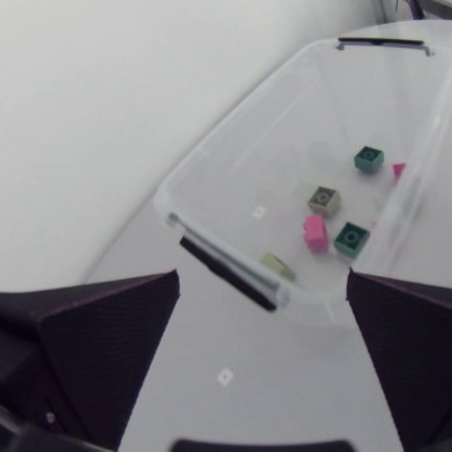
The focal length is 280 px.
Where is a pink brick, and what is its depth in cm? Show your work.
Position in the image: (317, 240)
Edges: (311, 216), (318, 251)
Apparent size = √((318 - 311)² + (251 - 216)²) = 36 px
Actual size ≈ 4.2 cm
Depth = focal length × actual size / apparent size = 280 × 4.2 / 36 = 32.7 cm
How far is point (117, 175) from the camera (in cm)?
50.6
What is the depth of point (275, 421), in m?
0.231
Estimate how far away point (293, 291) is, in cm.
13.9
